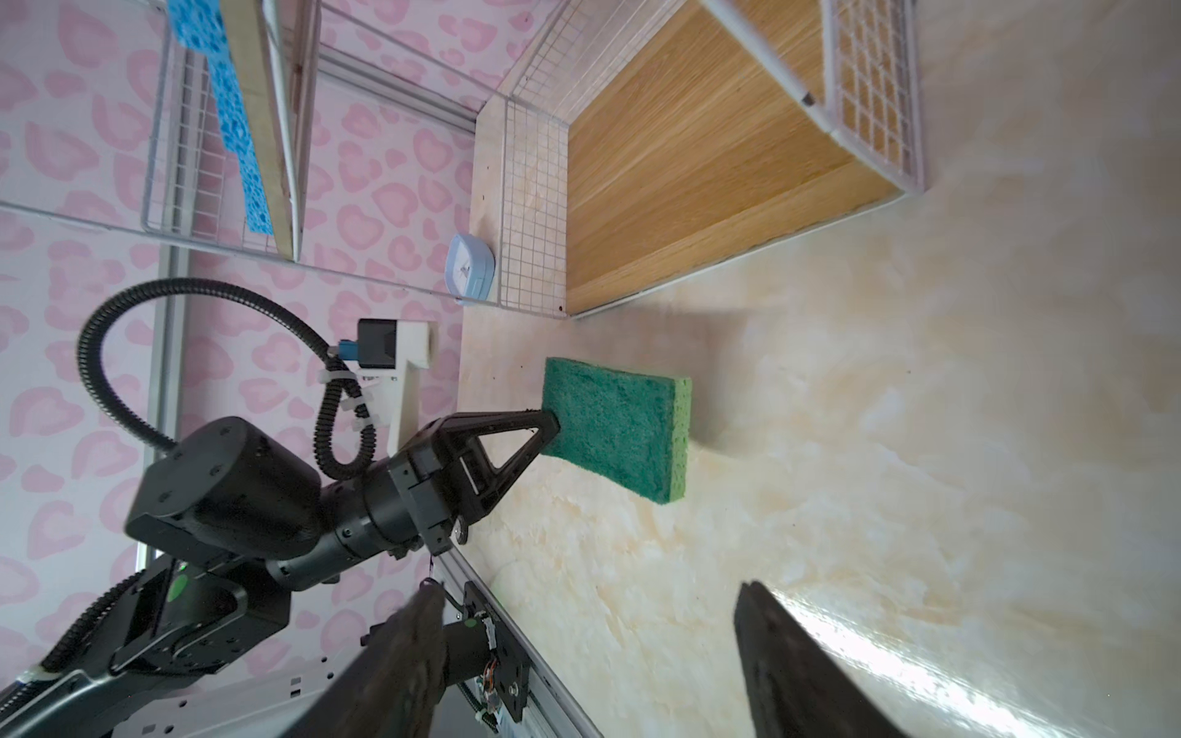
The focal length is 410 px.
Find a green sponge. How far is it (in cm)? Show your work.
Position in the image: (620, 411)
Opposite edges: (607, 477), (624, 371)
Size in the image = sqrt((624 - 607)**2 + (477 - 371)**2) = 107 px
Actual size ~ 6.6 cm
Depth = focal length * actual size / size in the image = 410 * 6.6 / 107 = 25.3 cm
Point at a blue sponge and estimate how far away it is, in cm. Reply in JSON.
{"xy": [211, 44], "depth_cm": 12.7}
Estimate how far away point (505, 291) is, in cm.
58.5
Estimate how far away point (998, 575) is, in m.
0.163
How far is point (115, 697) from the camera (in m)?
0.255
